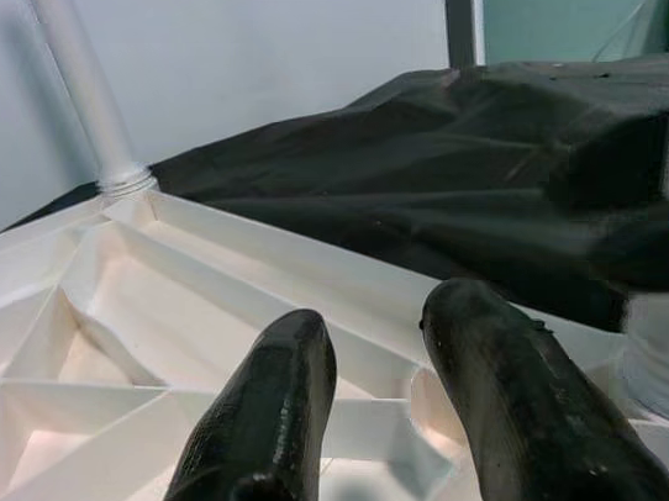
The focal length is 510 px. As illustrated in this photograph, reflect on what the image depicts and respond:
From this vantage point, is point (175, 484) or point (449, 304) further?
point (449, 304)

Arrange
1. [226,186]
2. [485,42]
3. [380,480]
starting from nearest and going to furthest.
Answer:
[380,480], [226,186], [485,42]

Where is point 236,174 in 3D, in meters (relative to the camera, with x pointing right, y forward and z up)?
(-0.103, 0.529, 0.080)

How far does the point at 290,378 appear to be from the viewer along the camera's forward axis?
71 millimetres

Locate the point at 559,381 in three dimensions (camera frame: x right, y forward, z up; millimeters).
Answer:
(29, 64, -17)

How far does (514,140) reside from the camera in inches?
17.40

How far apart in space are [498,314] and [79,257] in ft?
0.967

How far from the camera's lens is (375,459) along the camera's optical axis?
0.161 m

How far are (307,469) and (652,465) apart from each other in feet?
0.135

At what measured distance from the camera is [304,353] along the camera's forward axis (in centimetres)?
7.8

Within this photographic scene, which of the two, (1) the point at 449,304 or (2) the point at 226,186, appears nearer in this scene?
(1) the point at 449,304

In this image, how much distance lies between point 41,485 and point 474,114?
1.605 feet

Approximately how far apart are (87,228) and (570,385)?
353 millimetres

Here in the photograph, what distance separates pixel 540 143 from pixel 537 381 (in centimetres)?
39.9

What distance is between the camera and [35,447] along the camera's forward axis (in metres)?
0.202

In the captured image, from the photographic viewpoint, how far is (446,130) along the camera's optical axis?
19.95 inches

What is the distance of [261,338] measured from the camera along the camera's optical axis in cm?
8.4

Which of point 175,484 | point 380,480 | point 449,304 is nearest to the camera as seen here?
point 175,484

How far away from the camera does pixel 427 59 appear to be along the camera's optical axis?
2.748ft

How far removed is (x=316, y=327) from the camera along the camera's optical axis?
0.091 m

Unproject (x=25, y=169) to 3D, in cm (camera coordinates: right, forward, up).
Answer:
(-33.1, 53.5, 8.7)

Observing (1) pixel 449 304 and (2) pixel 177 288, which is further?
(2) pixel 177 288

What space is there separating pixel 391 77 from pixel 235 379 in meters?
0.797
